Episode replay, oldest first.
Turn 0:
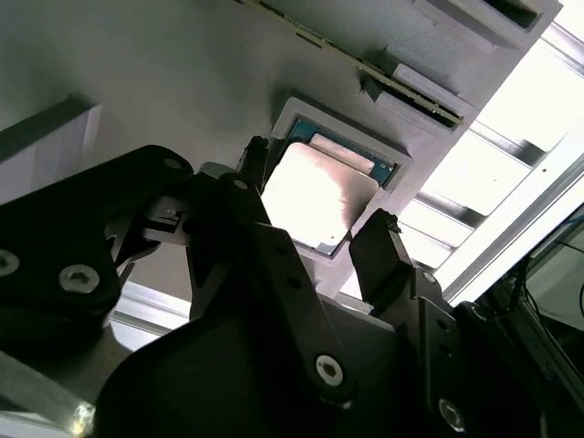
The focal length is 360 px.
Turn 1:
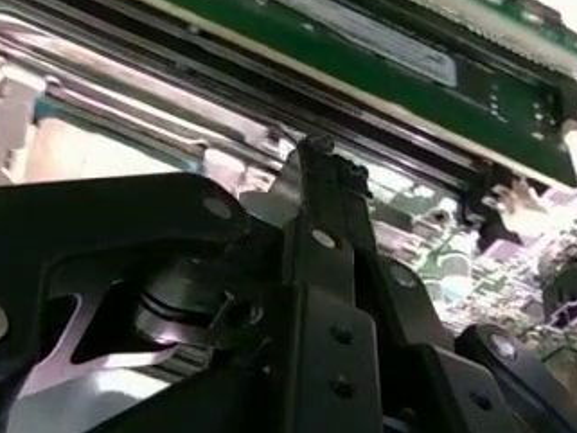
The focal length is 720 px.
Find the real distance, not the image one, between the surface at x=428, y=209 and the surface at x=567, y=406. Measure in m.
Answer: about 0.08 m
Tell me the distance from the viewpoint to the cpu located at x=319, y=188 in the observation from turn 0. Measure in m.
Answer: about 0.15 m
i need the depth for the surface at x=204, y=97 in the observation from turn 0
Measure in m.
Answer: about 0.15 m
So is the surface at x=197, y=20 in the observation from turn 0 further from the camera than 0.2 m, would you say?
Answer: no
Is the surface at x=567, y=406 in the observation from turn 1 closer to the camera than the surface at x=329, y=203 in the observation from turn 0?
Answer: yes
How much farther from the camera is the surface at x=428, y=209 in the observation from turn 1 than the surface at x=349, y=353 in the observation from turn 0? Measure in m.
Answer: 0.10 m
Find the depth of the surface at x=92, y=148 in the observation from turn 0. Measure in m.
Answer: about 0.16 m
